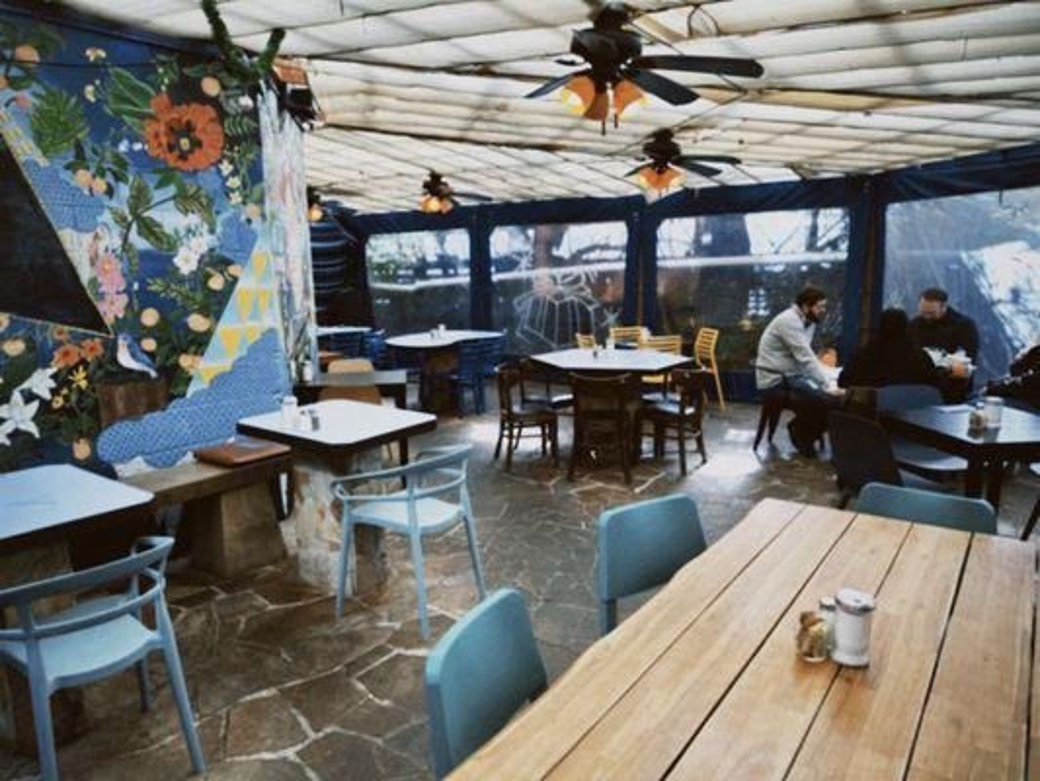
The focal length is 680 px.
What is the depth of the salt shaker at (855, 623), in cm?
157.8
